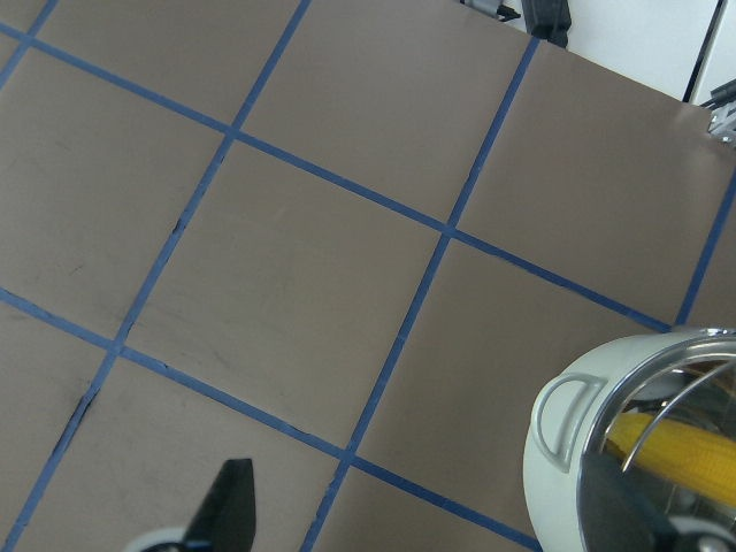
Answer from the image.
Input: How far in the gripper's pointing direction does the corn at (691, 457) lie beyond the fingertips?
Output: 0.242 metres
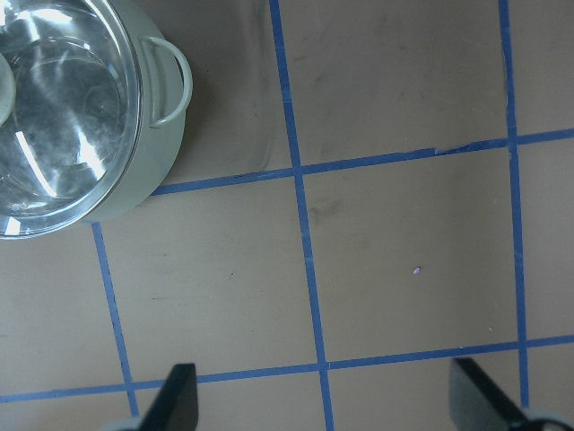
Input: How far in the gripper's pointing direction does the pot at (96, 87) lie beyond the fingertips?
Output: 0.266 metres
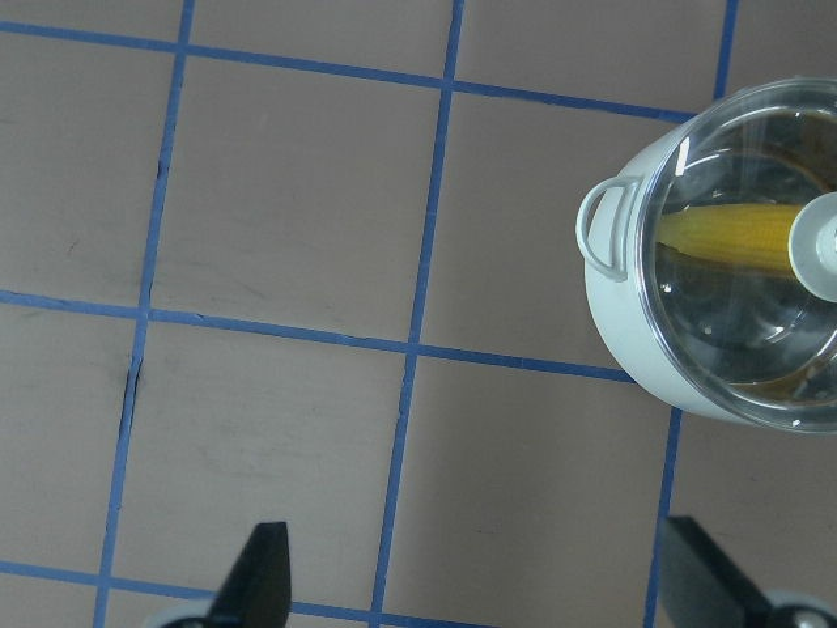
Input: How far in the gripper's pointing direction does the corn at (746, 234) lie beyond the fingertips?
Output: 0.302 metres
